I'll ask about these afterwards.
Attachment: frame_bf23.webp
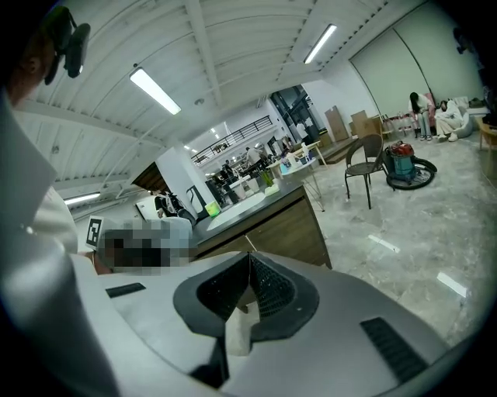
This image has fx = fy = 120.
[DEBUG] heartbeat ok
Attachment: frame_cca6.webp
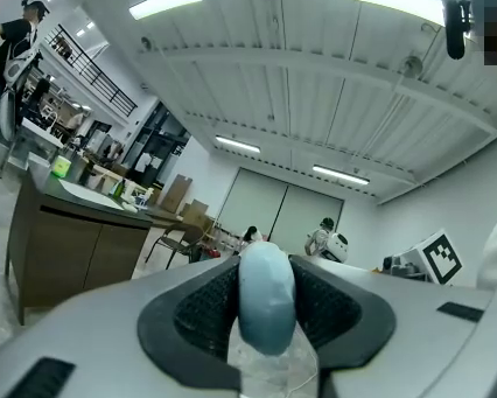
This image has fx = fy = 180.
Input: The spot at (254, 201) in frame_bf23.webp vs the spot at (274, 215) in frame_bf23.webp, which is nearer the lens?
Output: Going with the spot at (274, 215) in frame_bf23.webp.
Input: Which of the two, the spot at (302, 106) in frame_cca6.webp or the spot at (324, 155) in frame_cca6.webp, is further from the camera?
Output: The spot at (324, 155) in frame_cca6.webp is deeper.
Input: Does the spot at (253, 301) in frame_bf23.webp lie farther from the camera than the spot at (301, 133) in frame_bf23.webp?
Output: No
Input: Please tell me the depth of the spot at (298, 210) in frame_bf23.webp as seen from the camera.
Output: That's 60.0 centimeters.
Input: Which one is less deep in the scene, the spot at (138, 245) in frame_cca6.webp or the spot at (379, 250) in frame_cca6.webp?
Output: The closer one is the spot at (138, 245) in frame_cca6.webp.
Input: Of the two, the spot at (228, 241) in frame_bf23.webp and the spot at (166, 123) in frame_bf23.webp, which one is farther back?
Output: The spot at (166, 123) in frame_bf23.webp.
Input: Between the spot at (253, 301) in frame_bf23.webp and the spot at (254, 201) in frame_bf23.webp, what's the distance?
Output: It comes to 73.8 centimeters.
